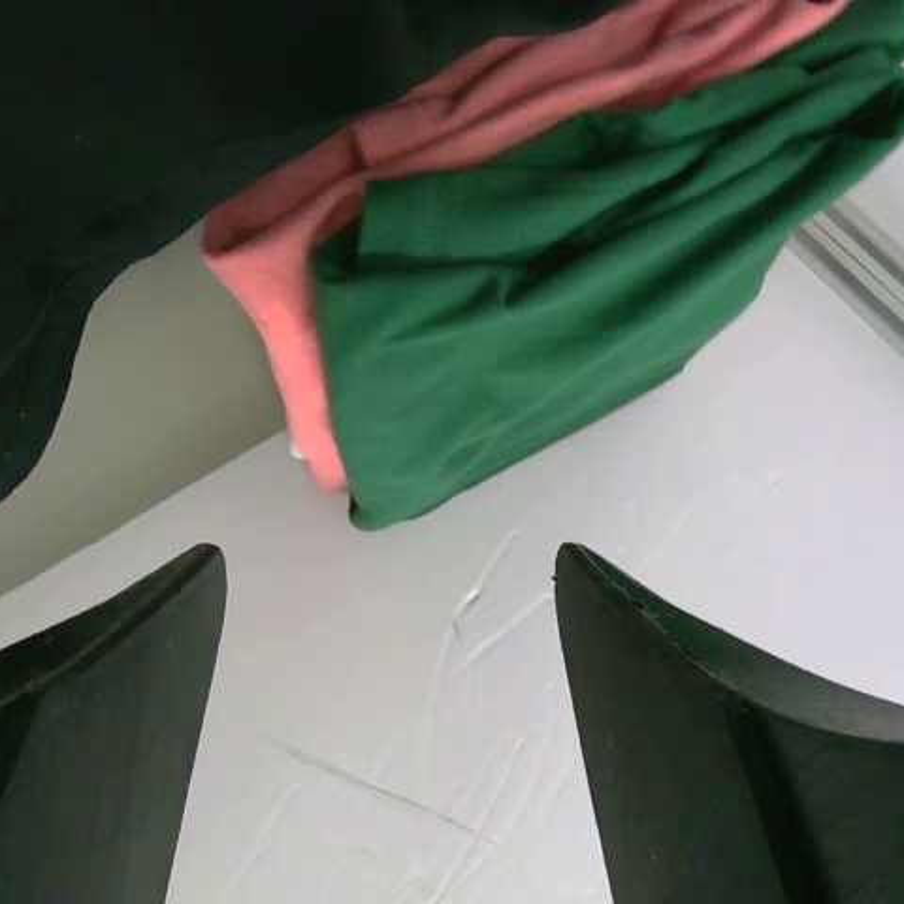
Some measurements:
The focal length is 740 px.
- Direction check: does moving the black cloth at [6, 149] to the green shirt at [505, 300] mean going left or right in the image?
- Right.
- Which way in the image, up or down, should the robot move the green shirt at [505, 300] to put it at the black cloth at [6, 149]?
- Up.
